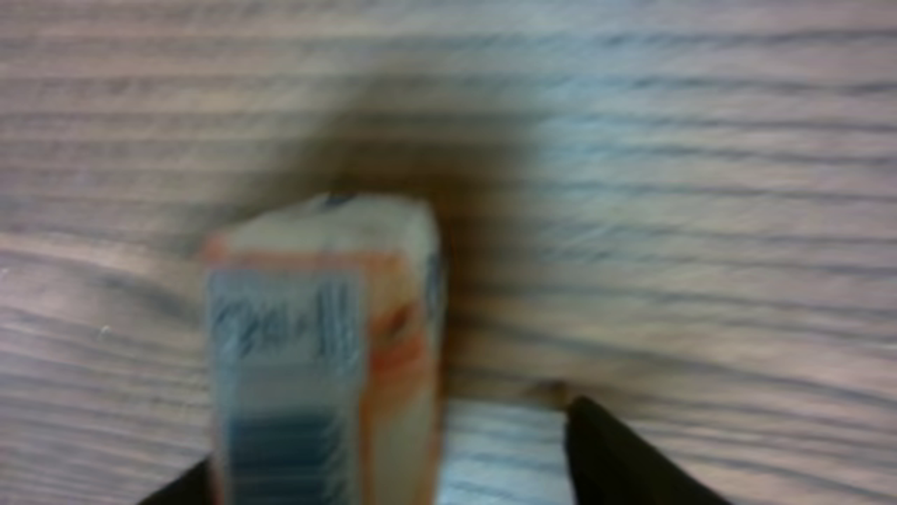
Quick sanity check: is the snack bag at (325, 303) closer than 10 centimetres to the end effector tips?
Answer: yes
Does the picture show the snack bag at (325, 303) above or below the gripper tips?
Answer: above
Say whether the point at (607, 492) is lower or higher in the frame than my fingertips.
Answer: lower
